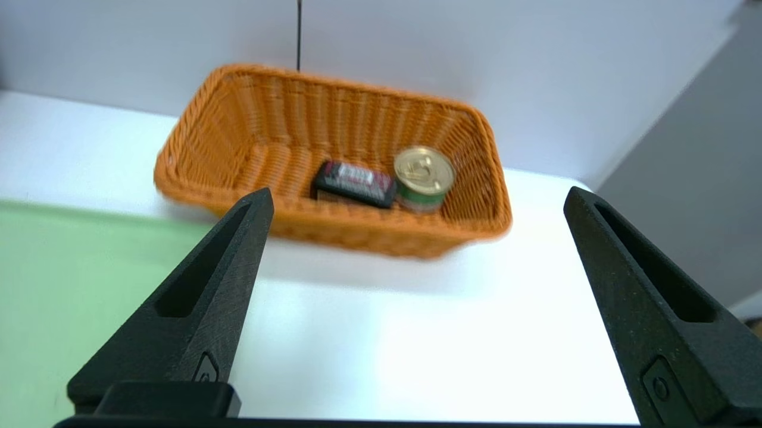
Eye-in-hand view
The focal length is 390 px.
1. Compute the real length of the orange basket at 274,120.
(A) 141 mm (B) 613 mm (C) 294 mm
(C) 294 mm
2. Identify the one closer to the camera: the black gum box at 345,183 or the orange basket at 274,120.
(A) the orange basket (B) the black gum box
(B) the black gum box
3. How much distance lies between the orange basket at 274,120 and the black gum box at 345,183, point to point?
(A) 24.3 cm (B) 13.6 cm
(B) 13.6 cm
